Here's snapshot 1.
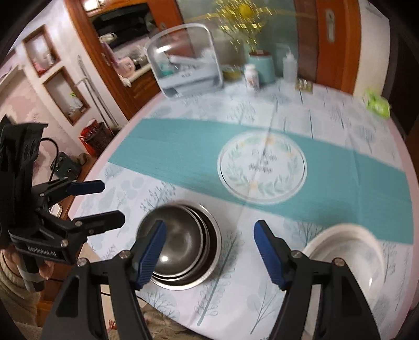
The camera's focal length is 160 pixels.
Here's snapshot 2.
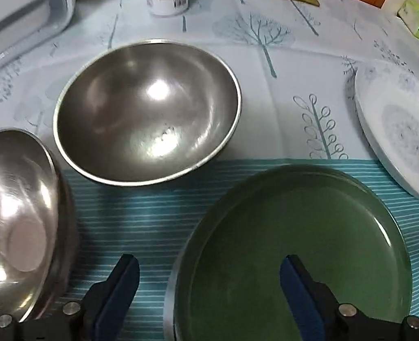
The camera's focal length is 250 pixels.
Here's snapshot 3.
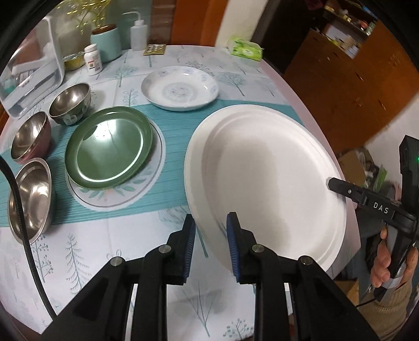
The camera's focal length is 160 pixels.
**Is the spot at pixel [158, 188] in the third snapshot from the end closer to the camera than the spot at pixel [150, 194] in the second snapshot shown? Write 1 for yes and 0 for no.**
0

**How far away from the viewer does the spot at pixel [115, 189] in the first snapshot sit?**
approximately 40.3 centimetres

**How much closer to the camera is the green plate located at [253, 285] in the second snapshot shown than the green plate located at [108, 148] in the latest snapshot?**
10.7 centimetres

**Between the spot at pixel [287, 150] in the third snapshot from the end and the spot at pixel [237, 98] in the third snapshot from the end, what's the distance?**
approximately 28.6 centimetres

